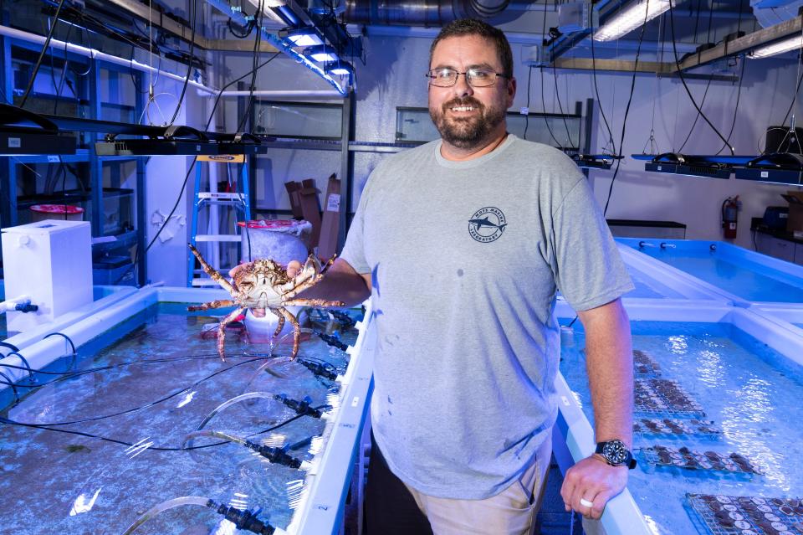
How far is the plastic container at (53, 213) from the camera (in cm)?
476.6
